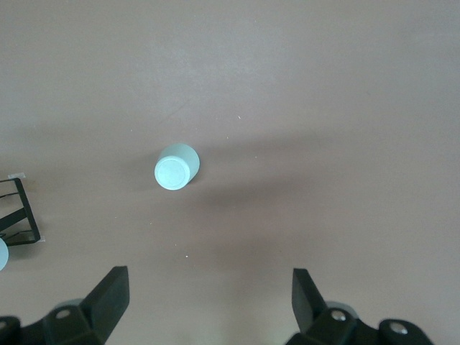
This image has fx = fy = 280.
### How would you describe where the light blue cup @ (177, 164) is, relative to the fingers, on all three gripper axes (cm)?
7.1 left / 4.1 up / 27.9 forward

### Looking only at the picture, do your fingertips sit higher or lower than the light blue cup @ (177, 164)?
lower

